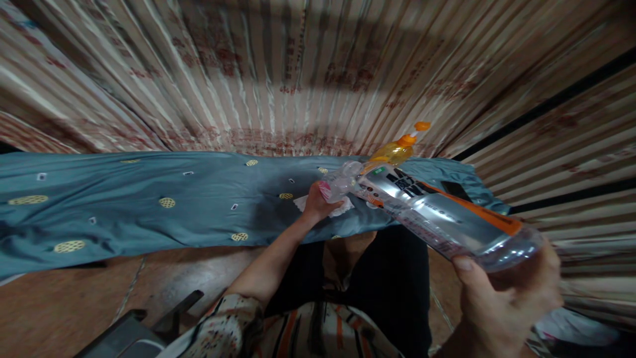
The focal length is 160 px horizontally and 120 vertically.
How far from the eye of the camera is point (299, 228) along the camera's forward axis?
1.093 feet

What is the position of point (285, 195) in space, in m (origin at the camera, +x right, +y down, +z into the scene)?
(-0.082, 0.050, 0.468)

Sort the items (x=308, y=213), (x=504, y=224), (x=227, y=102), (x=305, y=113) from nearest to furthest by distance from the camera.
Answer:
1. (x=504, y=224)
2. (x=308, y=213)
3. (x=227, y=102)
4. (x=305, y=113)

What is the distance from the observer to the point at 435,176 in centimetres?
63.0

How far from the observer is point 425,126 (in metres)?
0.342

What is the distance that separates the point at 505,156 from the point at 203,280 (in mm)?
1684

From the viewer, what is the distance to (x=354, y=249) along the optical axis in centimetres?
80.6

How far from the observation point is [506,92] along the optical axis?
0.785 m

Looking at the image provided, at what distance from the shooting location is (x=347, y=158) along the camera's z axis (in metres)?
0.632

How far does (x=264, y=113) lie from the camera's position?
904mm

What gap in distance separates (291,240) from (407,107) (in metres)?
1.085

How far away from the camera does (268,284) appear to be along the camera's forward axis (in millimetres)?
258

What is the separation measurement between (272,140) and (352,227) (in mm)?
917

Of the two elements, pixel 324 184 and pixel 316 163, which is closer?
pixel 324 184

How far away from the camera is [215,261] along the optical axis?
69.6 centimetres

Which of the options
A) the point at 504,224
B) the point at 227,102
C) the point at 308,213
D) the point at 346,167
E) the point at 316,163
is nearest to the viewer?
the point at 504,224

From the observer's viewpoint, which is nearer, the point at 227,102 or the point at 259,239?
the point at 259,239

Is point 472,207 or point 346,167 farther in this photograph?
point 346,167

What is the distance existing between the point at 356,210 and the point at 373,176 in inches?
10.62

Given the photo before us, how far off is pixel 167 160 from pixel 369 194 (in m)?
0.583

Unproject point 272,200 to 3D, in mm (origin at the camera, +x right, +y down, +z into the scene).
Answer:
(-116, 66, 453)

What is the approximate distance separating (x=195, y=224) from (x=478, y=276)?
47.8 cm

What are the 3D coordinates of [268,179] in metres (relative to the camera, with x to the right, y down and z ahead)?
(-0.141, -0.014, 0.498)
